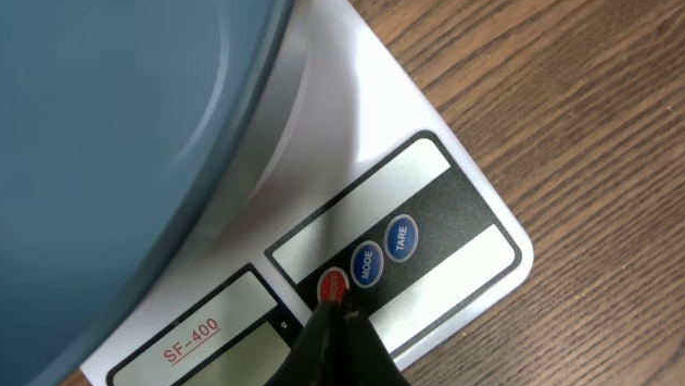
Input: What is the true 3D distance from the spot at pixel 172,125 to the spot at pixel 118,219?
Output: That's roughly 3.2 centimeters.
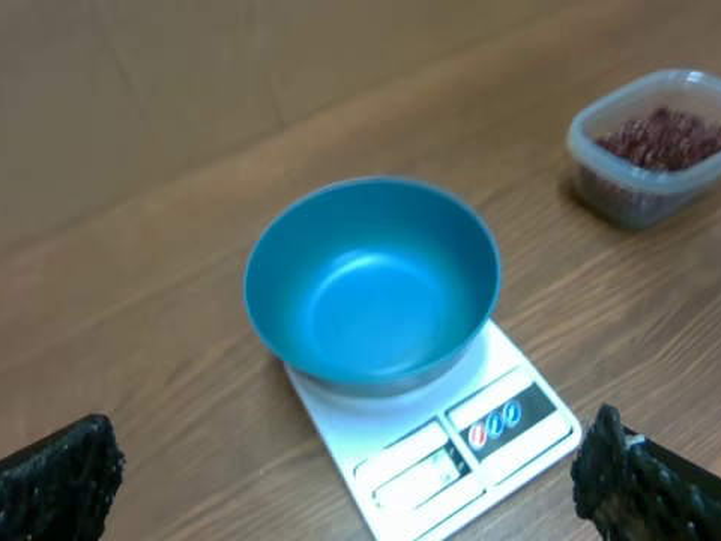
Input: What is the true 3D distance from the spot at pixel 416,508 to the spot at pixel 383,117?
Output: That's roughly 44.8 centimeters.
